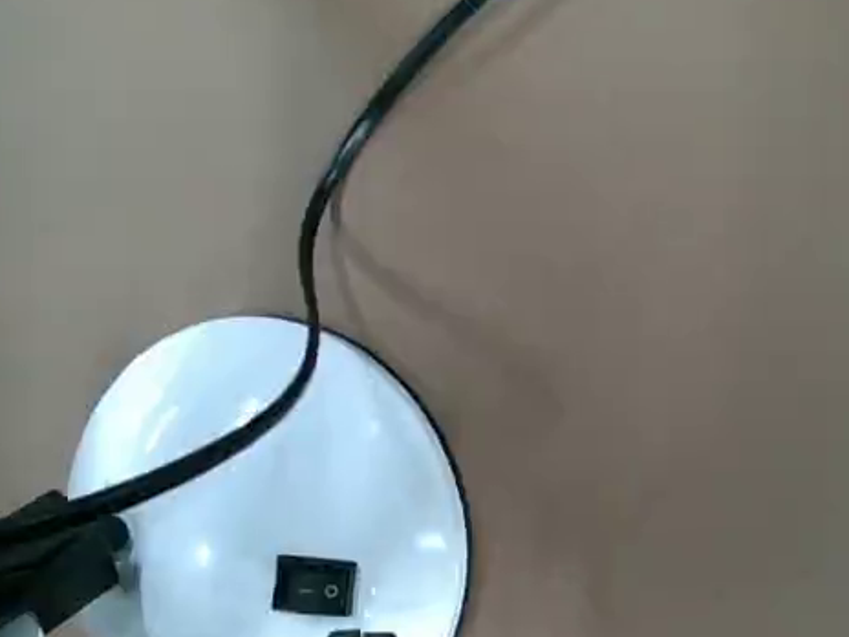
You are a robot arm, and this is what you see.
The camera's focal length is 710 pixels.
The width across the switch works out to 16 mm.
